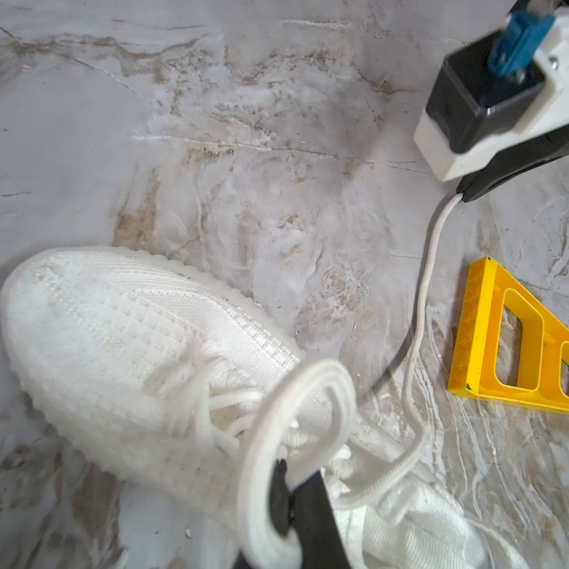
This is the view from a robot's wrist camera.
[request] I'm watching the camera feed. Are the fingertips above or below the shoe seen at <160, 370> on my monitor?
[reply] below
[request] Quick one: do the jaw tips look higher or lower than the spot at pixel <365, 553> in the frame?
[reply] higher
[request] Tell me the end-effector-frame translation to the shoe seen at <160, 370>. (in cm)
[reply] 5.3 cm left; 0.5 cm up; 3.9 cm forward
